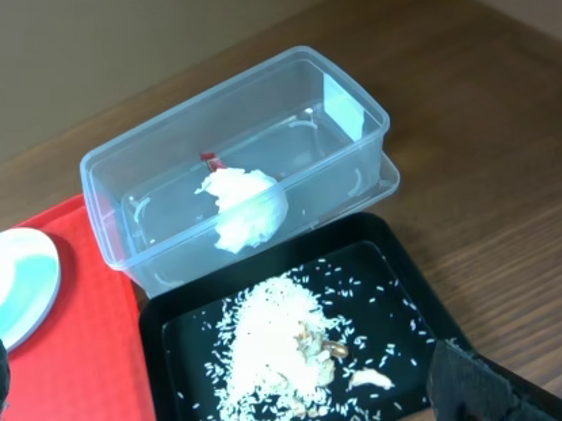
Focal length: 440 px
1. Is pixel (264, 382) less than 60 cm out from the lens?
yes
2. Is pixel (541, 125) less than 23 cm out from the lens?
no
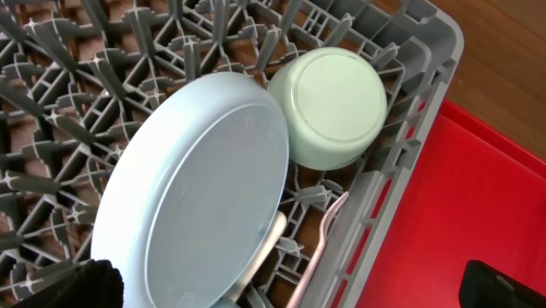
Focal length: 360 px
3. Is pixel (144, 189) less than 40 cm out from the lens?
yes
4. Is pixel (376, 107) less than 60 cm out from the lens?
yes
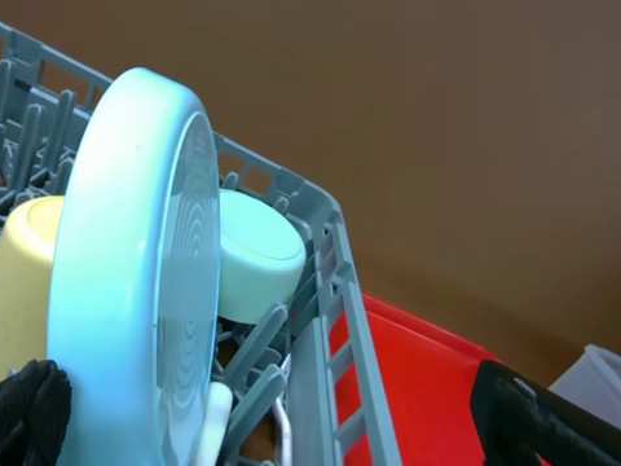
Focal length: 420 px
5. Is pixel (500, 193) less than 44 cm out from the lens?
no
6. Is pixel (211, 122) less than 30 cm out from the lens?
no
